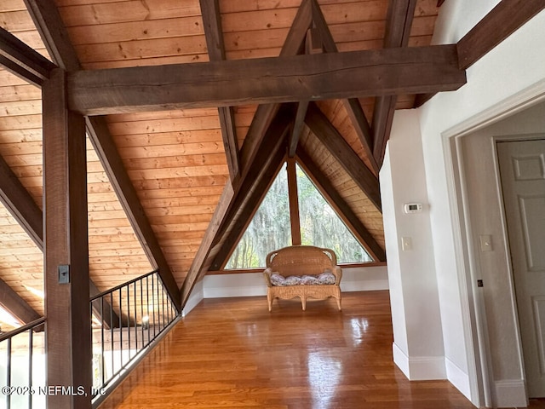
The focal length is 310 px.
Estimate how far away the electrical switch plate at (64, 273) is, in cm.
192.5
